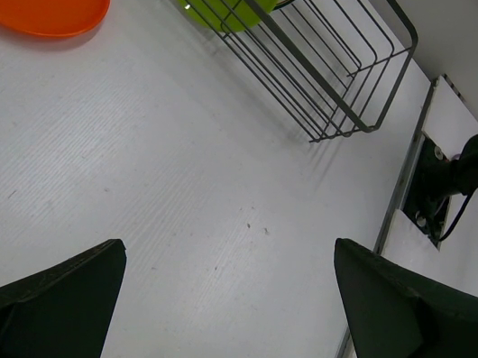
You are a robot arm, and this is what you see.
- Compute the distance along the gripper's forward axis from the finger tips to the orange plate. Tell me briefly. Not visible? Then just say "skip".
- I'd say 11.7in.
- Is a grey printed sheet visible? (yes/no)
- no
